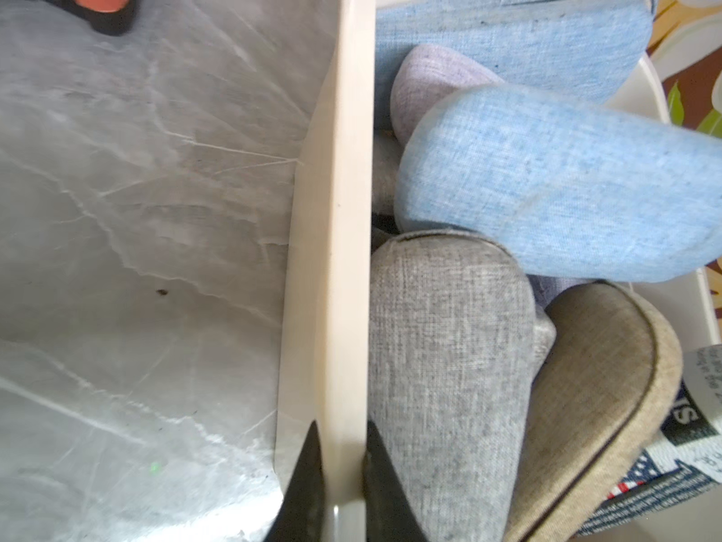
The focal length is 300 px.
The camera sees point [298, 513] at a depth of 61 millimetres.
From the viewpoint of this photo, point [638, 429] is 120 millimetres away.
From the camera's viewpoint, the closer of point [68, 357] and point [291, 79] is point [68, 357].
Seen from the camera, point [361, 152] lies at a depth of 92 millimetres.
The distance from the camera to point [428, 351] is 95 millimetres.
The camera depth at point [411, 61] is 140 millimetres.
Measured point to point, point [298, 513] and point [428, 351] are 52 millimetres apart.
